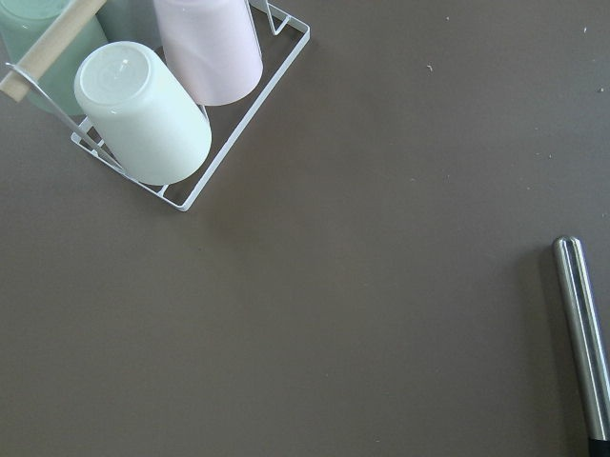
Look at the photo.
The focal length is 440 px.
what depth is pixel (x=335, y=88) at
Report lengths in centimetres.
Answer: About 45.3 centimetres.
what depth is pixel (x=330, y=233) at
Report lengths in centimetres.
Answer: About 41.8 centimetres.
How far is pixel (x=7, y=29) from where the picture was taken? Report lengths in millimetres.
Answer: About 285 millimetres.
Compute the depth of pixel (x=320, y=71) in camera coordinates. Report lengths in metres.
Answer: About 0.457 metres.
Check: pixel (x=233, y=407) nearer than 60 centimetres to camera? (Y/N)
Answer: Y.
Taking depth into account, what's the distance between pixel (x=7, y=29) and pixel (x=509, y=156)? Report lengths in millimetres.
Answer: About 427 millimetres.
